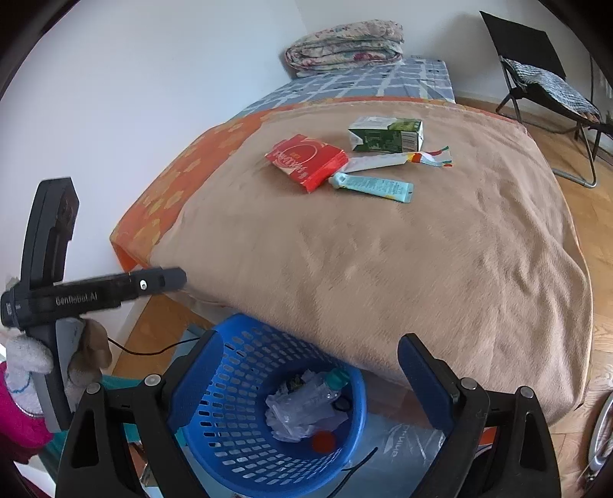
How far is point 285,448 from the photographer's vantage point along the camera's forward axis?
354mm

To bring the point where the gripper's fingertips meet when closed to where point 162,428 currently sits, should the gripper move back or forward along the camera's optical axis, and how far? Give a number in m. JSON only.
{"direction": "back", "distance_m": 0.083}

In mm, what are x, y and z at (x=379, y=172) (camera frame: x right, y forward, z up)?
(99, 295, 127)

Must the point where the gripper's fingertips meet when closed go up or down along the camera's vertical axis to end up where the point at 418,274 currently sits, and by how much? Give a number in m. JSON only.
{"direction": "up", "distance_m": 0.028}

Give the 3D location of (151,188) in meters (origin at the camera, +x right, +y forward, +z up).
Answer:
(-0.561, 0.689, 0.279)

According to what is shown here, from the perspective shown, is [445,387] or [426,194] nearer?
[445,387]

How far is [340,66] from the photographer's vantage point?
103.2cm

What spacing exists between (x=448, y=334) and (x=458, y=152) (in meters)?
0.282

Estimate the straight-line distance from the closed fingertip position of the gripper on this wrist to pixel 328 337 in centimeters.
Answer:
8.1

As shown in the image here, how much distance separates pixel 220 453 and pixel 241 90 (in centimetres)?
139.4

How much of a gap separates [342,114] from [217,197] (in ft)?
1.068

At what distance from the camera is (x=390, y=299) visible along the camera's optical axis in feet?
0.664

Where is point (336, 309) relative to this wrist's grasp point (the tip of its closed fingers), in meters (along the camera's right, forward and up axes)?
(0.026, 0.084, -0.004)

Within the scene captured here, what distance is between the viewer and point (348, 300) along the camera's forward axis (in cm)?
21.4

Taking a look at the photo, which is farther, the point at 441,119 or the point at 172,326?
the point at 172,326

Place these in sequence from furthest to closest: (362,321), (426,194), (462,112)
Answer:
(462,112) → (426,194) → (362,321)

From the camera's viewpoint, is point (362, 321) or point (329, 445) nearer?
point (362, 321)

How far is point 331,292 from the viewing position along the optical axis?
22.4cm

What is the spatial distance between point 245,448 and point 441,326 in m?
0.346

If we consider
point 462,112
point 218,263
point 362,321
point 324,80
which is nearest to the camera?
point 362,321

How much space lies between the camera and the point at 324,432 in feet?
1.242

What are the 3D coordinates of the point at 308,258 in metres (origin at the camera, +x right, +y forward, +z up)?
(0.001, 0.254, 0.008)

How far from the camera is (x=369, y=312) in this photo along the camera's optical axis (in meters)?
0.202

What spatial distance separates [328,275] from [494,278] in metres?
0.170

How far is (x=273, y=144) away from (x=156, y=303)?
2.523ft

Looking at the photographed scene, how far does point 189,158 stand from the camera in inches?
26.84

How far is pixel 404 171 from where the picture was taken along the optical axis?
0.285 meters
